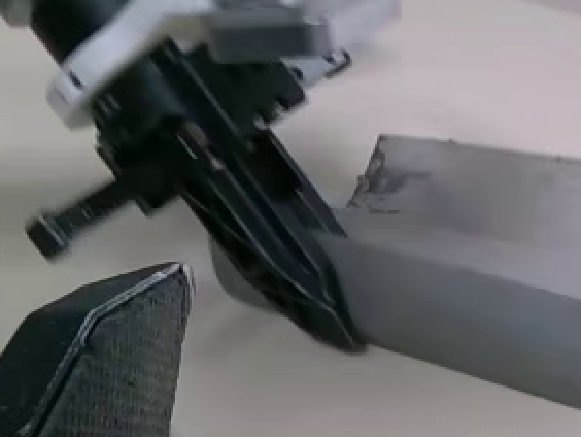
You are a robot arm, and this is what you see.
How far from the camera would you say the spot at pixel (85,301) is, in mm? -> about 81 mm
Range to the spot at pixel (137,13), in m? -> about 0.236 m
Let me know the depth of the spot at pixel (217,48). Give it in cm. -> about 22.4 cm
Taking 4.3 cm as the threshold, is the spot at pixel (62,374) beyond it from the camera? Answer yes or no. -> yes
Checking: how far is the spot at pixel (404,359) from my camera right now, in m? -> about 0.262 m
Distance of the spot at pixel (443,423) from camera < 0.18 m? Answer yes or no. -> no
